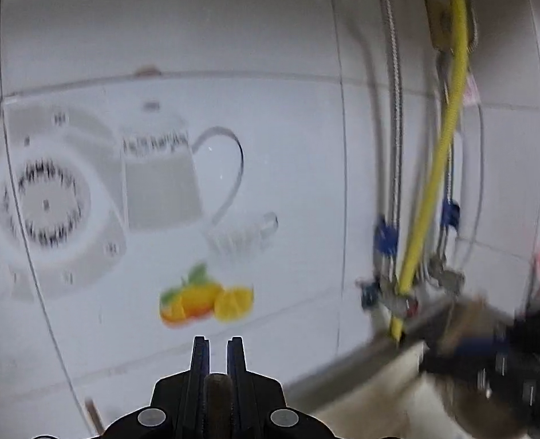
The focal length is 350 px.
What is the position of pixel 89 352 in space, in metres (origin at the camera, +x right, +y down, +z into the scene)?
(-0.156, 0.114, 0.262)

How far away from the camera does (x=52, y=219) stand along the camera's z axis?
23.0 centimetres

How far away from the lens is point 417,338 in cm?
55.1

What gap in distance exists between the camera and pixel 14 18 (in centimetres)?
18.0

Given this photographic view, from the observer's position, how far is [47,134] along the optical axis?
0.710 ft

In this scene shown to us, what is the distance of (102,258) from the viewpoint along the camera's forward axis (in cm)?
25.8

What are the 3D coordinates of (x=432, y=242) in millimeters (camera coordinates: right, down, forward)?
(251, 28, 502)

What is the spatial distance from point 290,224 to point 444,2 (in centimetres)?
49.7

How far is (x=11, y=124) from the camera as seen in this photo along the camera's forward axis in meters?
0.20

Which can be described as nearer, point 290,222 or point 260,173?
point 260,173

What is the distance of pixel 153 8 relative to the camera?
24.3cm

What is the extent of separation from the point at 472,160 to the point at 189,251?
0.51 meters

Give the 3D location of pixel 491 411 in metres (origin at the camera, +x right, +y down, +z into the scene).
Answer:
(0.321, 0.249, 0.367)

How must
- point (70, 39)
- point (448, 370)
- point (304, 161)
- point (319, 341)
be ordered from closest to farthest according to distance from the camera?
point (448, 370)
point (70, 39)
point (304, 161)
point (319, 341)

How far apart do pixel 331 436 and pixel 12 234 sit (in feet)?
0.83

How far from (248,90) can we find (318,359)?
33.9 cm

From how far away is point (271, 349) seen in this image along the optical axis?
388 mm

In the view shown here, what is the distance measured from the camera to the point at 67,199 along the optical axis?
23.4 cm

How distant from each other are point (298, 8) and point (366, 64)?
113 mm

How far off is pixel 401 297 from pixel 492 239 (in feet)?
0.92

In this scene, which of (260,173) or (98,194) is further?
(260,173)

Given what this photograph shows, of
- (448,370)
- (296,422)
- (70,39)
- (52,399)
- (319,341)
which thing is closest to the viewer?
(296,422)

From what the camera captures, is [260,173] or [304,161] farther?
[304,161]
